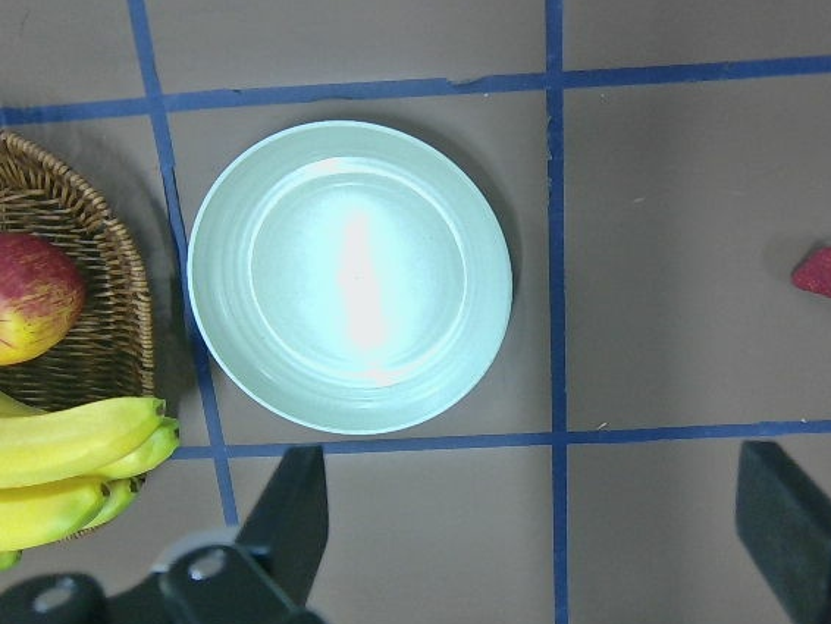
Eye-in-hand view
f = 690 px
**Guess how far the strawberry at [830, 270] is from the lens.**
41.0 centimetres.

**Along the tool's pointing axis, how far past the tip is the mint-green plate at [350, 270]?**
27.2 centimetres.

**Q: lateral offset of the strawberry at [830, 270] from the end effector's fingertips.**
Right 19.1 centimetres.

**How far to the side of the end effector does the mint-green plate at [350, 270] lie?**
Left 10.0 centimetres.

